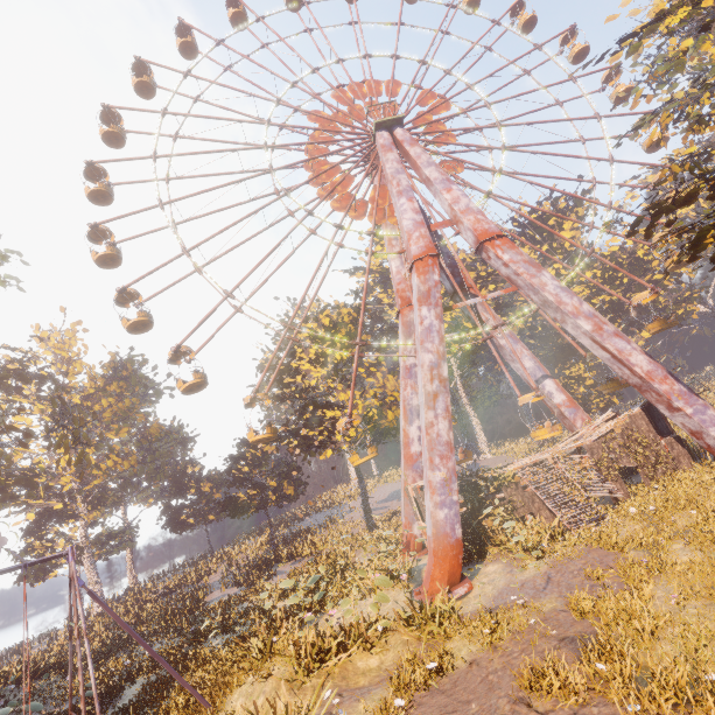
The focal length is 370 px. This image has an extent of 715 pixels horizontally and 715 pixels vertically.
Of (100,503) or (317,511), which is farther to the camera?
(317,511)

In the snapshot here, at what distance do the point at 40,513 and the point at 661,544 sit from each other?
5047 centimetres

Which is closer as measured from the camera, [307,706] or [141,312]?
[307,706]

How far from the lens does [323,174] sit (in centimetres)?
2649

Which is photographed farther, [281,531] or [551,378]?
[281,531]

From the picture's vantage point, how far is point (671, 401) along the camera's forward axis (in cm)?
1786

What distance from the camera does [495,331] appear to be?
26602 mm

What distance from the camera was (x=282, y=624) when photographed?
14.9 m

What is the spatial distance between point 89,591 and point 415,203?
2350 centimetres

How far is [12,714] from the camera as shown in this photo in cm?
1639

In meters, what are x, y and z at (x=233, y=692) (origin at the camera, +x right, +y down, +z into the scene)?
(-3.94, 10.66, 11.81)

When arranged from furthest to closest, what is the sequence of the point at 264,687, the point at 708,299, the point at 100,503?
1. the point at 708,299
2. the point at 100,503
3. the point at 264,687

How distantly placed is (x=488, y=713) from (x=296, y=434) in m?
24.1

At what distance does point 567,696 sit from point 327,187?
2945 cm

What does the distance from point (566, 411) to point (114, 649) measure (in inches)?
1261

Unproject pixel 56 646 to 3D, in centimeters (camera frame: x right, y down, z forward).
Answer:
(-2315, 2225, 2848)

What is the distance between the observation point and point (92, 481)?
3693 cm

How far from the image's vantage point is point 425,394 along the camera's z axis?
17.9 metres

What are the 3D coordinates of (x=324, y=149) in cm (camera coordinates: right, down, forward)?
(-256, -1641, 2958)

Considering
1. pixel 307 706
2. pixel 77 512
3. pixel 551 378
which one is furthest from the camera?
pixel 77 512

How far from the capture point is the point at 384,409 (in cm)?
3089

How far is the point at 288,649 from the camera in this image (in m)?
11.7

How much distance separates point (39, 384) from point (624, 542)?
154 feet
